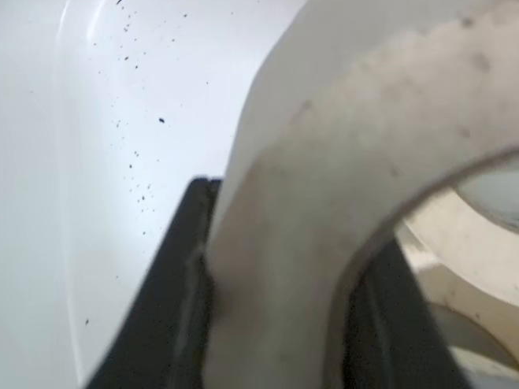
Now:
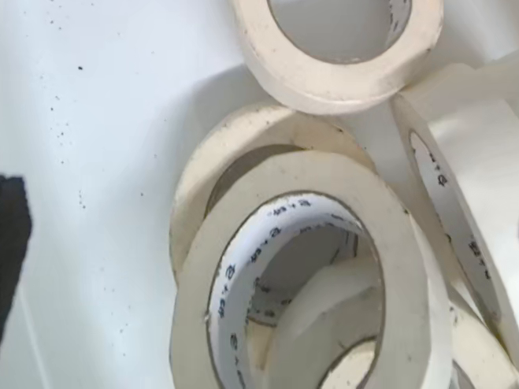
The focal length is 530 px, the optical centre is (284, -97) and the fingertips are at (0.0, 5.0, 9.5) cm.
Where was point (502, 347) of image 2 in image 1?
out of view
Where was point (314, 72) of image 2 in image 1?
[494, 250]
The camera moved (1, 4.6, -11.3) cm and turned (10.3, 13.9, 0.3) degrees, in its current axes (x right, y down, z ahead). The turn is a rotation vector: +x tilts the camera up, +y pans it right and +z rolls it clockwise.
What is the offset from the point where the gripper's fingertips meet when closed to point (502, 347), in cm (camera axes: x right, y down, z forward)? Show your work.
In image 1: out of view, so can't triangulate
Depth by eye ≈ 22.9 cm
Right of the camera ≈ 9.5 cm
Down from the camera ≈ 18.0 cm
Offset = (right, down, depth) − fingertips = (9.5, 18.0, 22.9) − (0.0, 5.0, 9.5) = (9.5, 13.0, 13.4) cm
Would closing now pinch that exact spot? no
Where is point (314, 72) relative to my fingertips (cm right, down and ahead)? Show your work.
In image 1: (494, 250)
Lens distortion: small
Corrected for the turn = (494, 250) rotated by (-10.3, -13.9, -0.3) degrees = (377, 373)
Disparity in y = 373 − 72 = 301 px
Pixels from centre = 373 − (-97) = 470 px
Depth = (focal length × move down − pixels from centre × move ahead) ÷ disparity = (530 × 4.6 − 470 × (-11.3)) ÷ 301 = (2438 − (-5311)) ÷ 301 = 7749 ÷ 301 = 25.7 cm
Right of the camera ≈ 1.5 cm
Down from the camera ≈ 7.7 cm
Offset = (right, down, depth) − fingertips = (1.5, 7.7, 25.7) − (0.0, 5.0, 9.5) = (1.5, 2.7, 16.2) cm
Would closing now pinch that exact spot? no
